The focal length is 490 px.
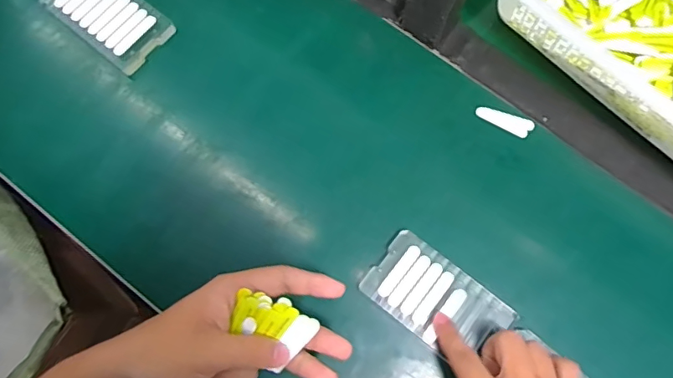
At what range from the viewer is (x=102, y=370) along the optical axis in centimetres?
32.5

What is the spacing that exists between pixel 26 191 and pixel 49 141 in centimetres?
5.1

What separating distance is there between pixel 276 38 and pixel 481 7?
0.250 m

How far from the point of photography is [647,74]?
0.429 metres

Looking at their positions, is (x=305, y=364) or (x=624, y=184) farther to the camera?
(x=624, y=184)

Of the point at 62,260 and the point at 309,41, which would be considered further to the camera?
the point at 62,260

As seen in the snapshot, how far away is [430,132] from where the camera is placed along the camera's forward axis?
465 millimetres

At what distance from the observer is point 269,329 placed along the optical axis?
0.344 meters

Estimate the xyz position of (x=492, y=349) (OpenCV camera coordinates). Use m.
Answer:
(0.120, 0.123, 0.373)

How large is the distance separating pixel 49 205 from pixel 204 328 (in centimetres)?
23.3

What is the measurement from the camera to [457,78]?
0.476 m

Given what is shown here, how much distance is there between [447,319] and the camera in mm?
398

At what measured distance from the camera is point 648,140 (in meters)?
0.458

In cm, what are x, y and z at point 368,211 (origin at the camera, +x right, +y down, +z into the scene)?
(2.9, 2.0, 44.6)

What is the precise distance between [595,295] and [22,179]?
532 mm

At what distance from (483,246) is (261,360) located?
0.720 ft

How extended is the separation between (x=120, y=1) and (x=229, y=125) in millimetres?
171

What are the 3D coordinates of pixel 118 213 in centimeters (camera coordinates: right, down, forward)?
(-19.6, 2.2, 44.8)

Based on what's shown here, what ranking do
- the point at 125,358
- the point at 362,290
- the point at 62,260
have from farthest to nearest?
the point at 62,260 > the point at 362,290 > the point at 125,358

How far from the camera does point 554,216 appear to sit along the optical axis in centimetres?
44.2

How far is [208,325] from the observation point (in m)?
0.328

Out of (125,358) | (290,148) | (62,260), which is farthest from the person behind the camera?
(62,260)

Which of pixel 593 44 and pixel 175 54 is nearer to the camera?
pixel 593 44
